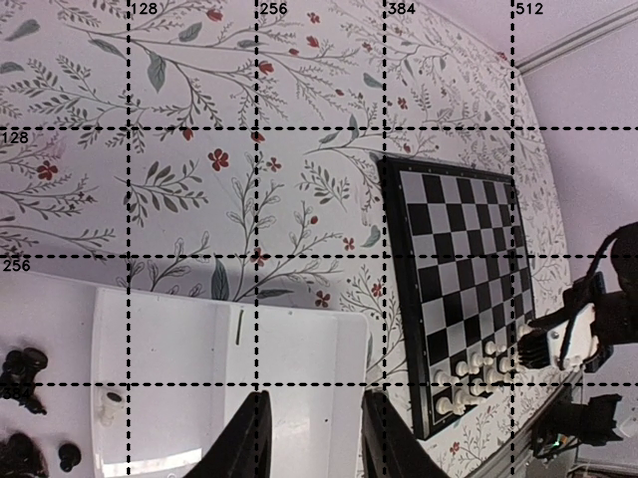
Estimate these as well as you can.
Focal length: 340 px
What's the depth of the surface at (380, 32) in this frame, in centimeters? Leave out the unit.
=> 38.2
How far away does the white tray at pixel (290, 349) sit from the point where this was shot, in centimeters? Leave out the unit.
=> 24.5
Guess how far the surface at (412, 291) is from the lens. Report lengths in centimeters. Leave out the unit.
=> 30.3
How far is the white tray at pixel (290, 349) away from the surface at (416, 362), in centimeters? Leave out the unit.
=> 12.9
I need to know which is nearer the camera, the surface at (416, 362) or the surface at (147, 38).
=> surface at (147, 38)
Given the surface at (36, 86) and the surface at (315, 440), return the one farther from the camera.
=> surface at (315, 440)
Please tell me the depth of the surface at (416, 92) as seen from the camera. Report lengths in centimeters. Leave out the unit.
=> 39.0
